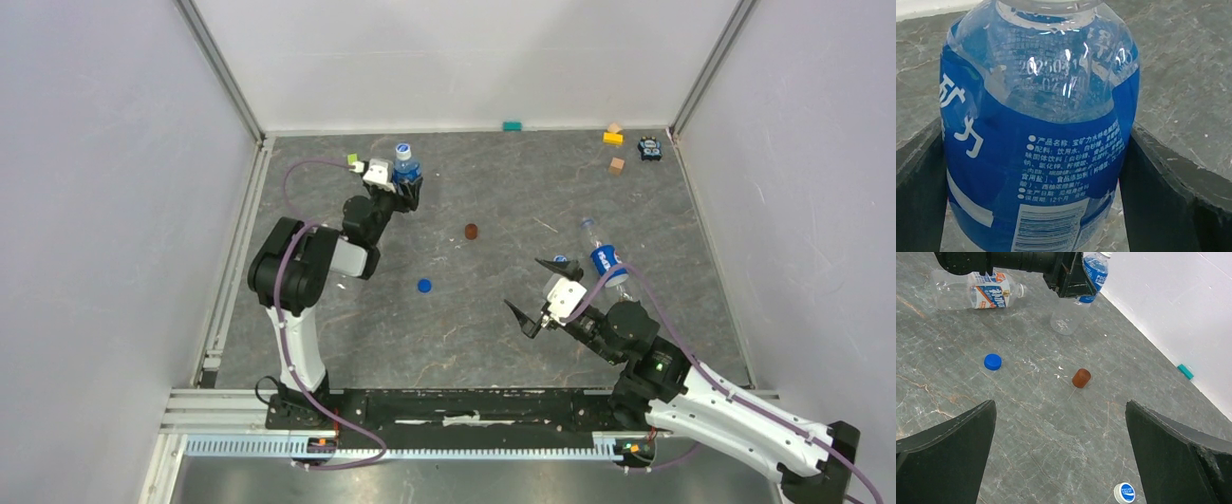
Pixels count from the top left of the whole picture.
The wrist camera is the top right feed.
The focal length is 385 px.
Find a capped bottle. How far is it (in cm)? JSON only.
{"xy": [1037, 132], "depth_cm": 9.4}
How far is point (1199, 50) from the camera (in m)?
0.392
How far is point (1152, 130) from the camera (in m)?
0.312
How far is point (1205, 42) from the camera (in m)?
0.403
